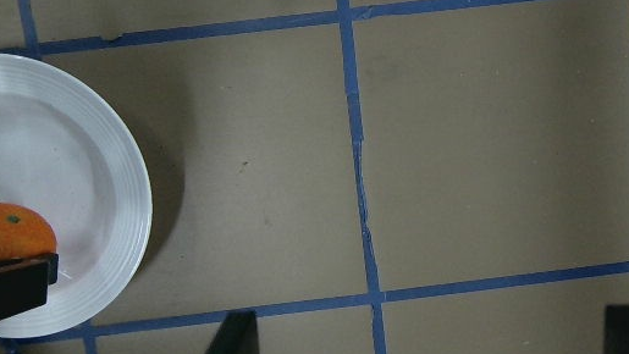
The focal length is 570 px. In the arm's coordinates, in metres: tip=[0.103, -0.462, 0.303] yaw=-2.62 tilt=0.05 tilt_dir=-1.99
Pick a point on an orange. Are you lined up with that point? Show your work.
Orange: at (22, 234)
Where the gripper would land: (385, 155)
Offset right in the picture ≈ -0.259 m
Offset up in the picture ≈ -0.039 m
Picture right, in the arm's axes = (cos(yaw), sin(yaw)) = (cos(-2.62), sin(-2.62)) = (-0.867, -0.498)
Picture up, in the arm's axes = (-sin(yaw), cos(yaw)) = (0.498, -0.867)
Move = offset right × picture right + offset up × picture up = -0.259 × (-0.867, -0.498) + (-0.039) × (0.498, -0.867) = (0.205, 0.163) m
New position = tip + move = (0.103, -0.462) + (0.205, 0.163) = (0.308, -0.299) m
Distance to move = √(0.205² + 0.163²) = 0.262 m
Lined up (within 0.02 m)? 0.262 ≥ 0.02, so no
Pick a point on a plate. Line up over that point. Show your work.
Plate: at (69, 161)
Where the gripper would land: (385, 155)
Offset right in the picture ≈ -0.253 m
Offset up in the picture ≈ 0.003 m
Picture right, in the arm's axes = (cos(yaw), sin(yaw)) = (cos(-2.62), sin(-2.62)) = (-0.867, -0.498)
Picture up, in the arm's axes = (-sin(yaw), cos(yaw)) = (0.498, -0.867)
Move = offset right × picture right + offset up × picture up = -0.253 × (-0.867, -0.498) + 0.003 × (0.498, -0.867) = (0.221, 0.123) m
New position = tip + move = (0.103, -0.462) + (0.221, 0.123) = (0.324, -0.339) m
Distance to move = √(0.221² + 0.123²) = 0.253 m
Already lined up (within 0.02 m)? 0.253 ≥ 0.02, so no
